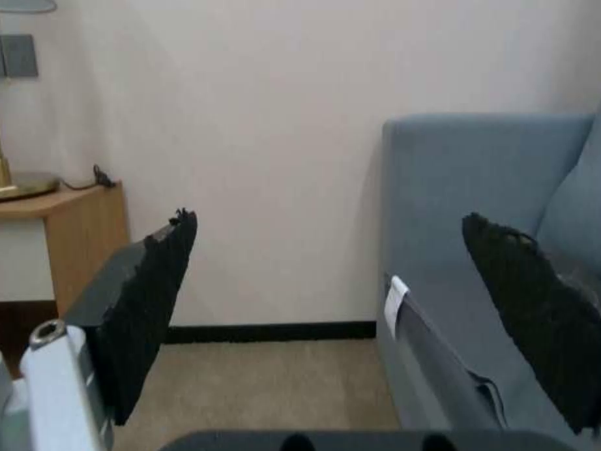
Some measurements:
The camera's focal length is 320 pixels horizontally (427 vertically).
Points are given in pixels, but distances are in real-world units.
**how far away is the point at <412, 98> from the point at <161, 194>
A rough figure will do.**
Just about 85 centimeters.

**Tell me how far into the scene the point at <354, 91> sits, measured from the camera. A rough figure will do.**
It's roughly 101 centimeters from the lens.

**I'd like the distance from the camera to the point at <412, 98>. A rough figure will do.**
Close to 102 centimeters.

